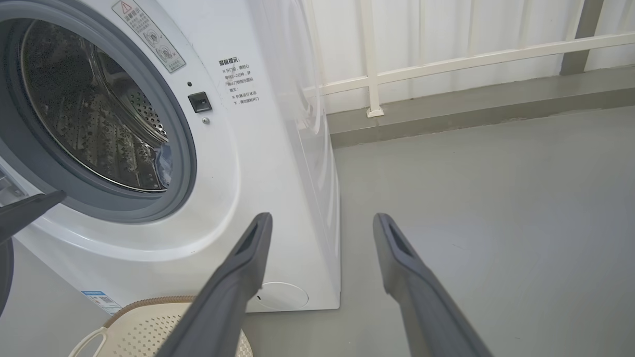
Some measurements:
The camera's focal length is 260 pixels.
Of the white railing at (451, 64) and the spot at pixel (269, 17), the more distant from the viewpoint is the white railing at (451, 64).
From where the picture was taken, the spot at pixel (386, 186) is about 32 inches away.
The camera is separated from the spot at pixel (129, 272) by 18 inches.
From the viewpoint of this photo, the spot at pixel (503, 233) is 22 inches away.
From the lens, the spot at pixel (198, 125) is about 12 inches away.
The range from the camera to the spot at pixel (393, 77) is 38 inches.
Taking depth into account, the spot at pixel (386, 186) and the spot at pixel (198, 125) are 25 inches apart.
